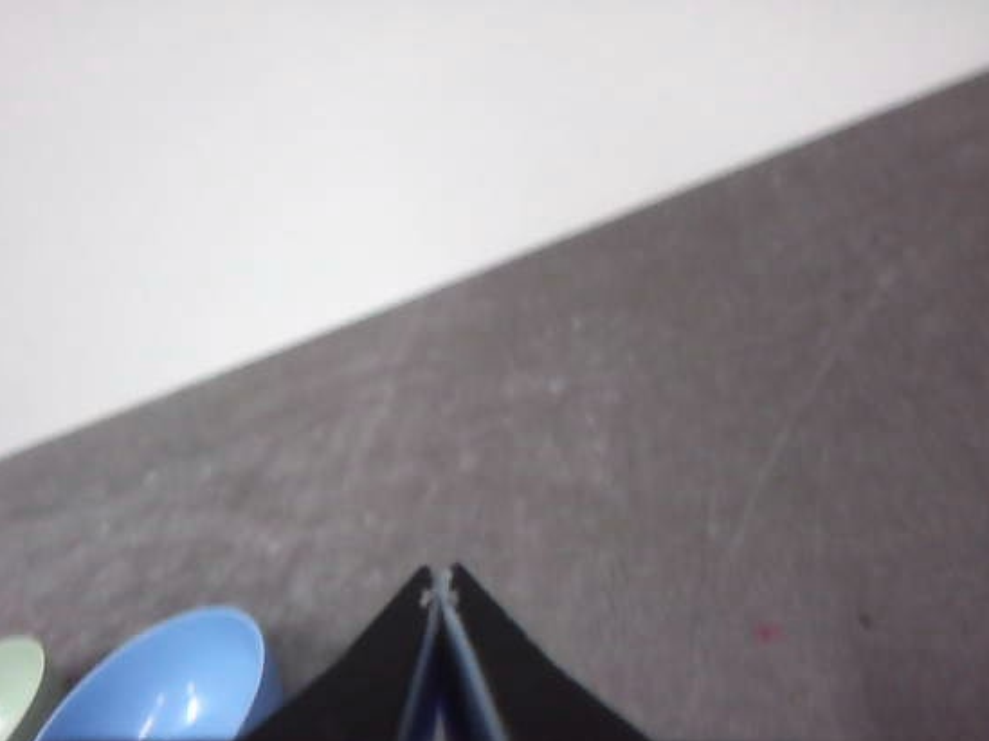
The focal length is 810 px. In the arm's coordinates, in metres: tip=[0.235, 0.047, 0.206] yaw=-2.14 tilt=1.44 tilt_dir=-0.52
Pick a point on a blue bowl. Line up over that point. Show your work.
Blue bowl: pixel (159, 686)
Spot straight below the gripper: below the picture
Gap right in the picture ≈ -0.237 m
Gap up in the picture ≈ 0.214 m
Picture right, in the arm's axes = (cos(yaw), sin(yaw)) = (cos(-2.14), sin(-2.14)) = (-0.539, -0.842)
Picture up, in the arm's axes = (-sin(yaw), cos(yaw)) = (0.842, -0.539)
Move = gap right × picture right + gap up × picture up = -0.237 × (-0.539, -0.842) + 0.214 × (0.842, -0.539) = (0.308, 0.084) m
Goal = tip + move = (0.235, 0.047) + (0.308, 0.084) = (0.543, 0.131) m
Distance to move = √(0.308² + 0.084²) = 0.319 m
Lined up to begin with (within 0.02 m)? 0.319 ≥ 0.02, so no
